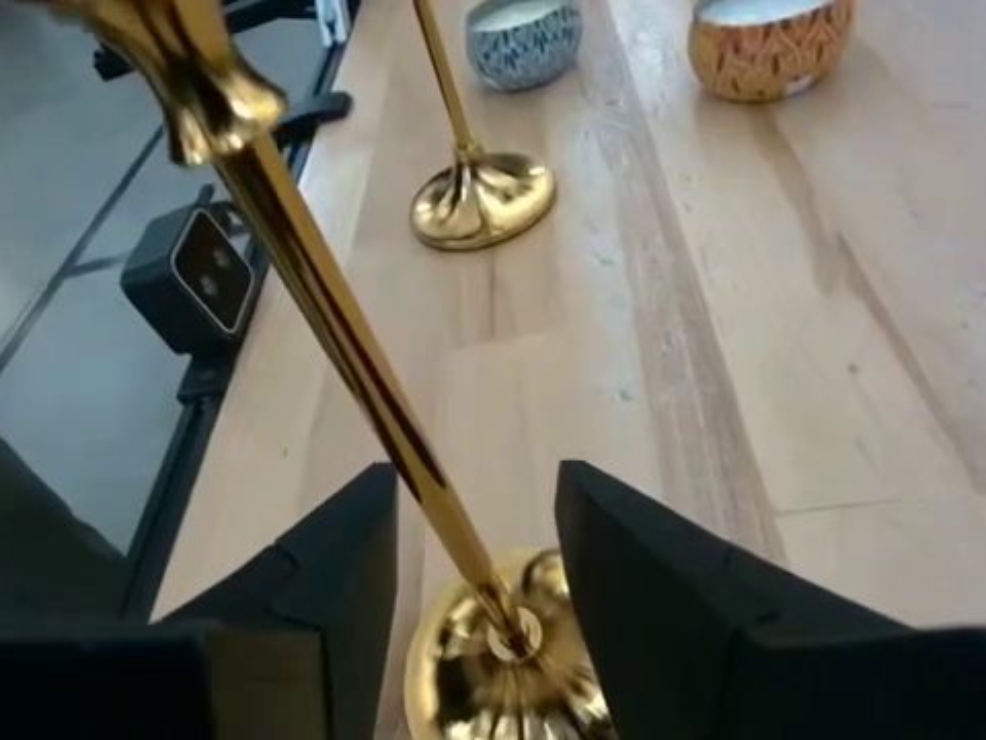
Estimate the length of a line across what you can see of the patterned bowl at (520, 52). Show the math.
True size ≈ 5.7 cm
Opposite edges: (467, 46), (578, 46)
Size in the image = 578 − 467 = 111 px
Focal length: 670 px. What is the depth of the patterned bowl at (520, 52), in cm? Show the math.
Distance from the camera = focal length × true size / size in the image = 670 × 5.7 / 111 = 34.4 cm
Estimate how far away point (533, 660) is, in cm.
15.7
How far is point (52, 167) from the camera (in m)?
3.071
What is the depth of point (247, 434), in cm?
25.5
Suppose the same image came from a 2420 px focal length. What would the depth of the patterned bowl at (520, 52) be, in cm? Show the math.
Distance from the camera = focal length × true size / size in the image = 2420 × 5.7 / 111 = 124.3 cm
